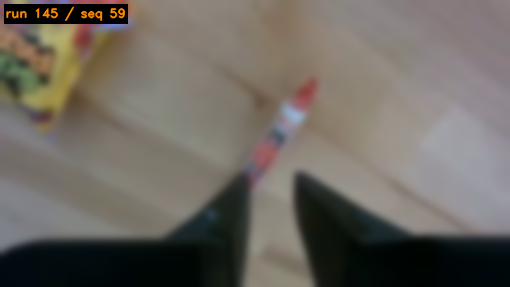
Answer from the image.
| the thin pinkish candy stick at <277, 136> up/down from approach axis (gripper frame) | 0.5 inches up |
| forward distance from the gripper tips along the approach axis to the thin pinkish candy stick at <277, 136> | 1.1 inches |
